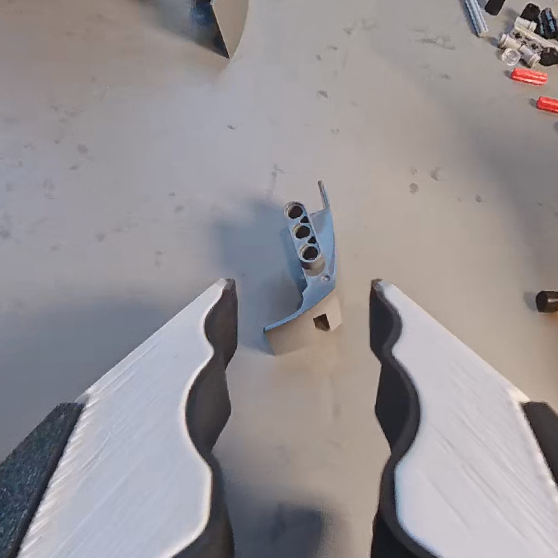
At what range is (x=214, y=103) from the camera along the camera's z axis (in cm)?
22.1

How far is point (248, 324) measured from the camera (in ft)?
0.584

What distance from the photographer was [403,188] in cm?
21.5

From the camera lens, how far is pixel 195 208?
0.197 m

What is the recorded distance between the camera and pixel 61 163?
197 mm

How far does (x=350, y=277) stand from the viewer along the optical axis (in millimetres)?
192

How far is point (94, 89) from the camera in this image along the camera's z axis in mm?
215

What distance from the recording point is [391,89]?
240 mm
